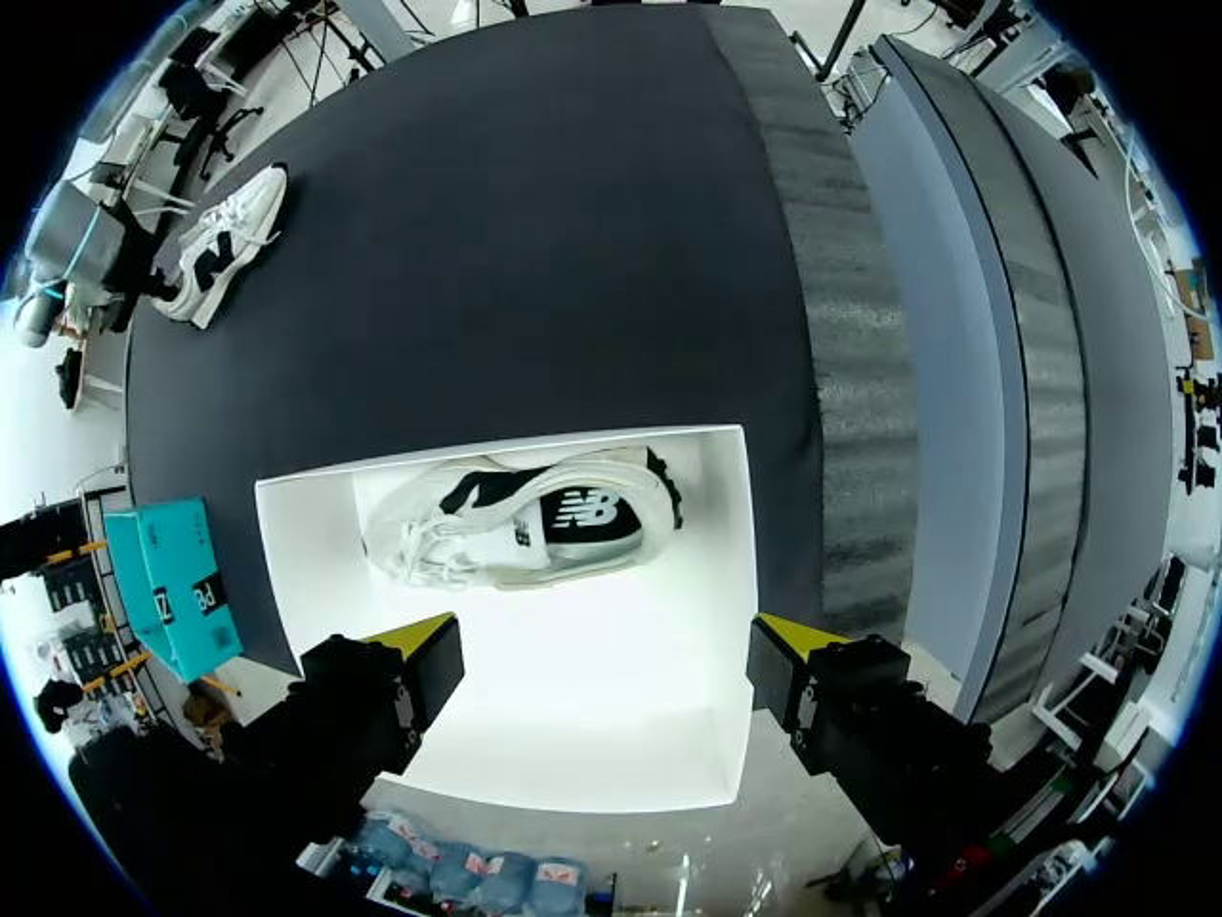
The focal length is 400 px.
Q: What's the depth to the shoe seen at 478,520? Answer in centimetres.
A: 29.1 cm.
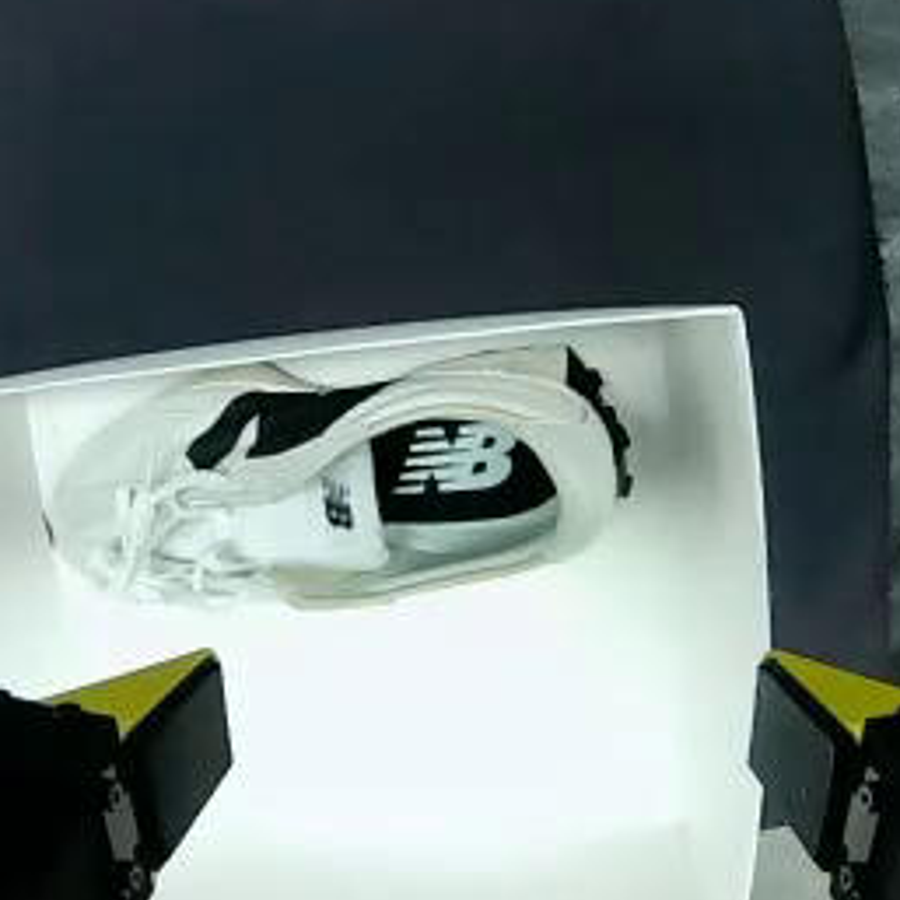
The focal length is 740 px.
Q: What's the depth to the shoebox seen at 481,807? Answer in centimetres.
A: 37.9 cm.
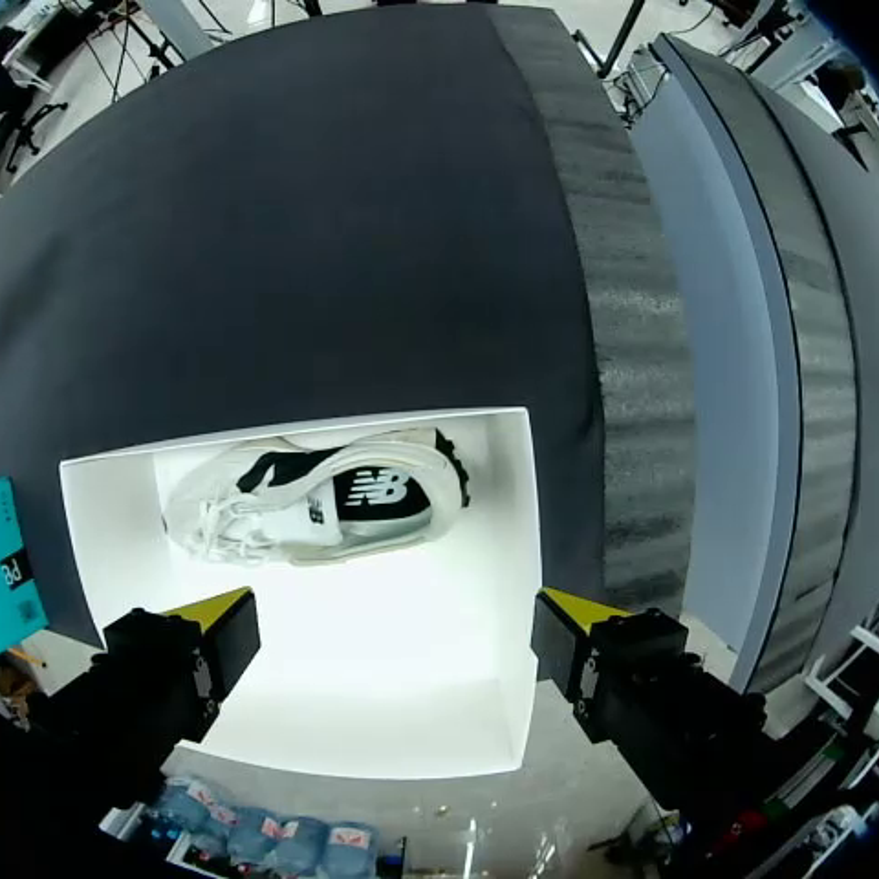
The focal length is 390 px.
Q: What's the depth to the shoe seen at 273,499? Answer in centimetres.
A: 29.1 cm.
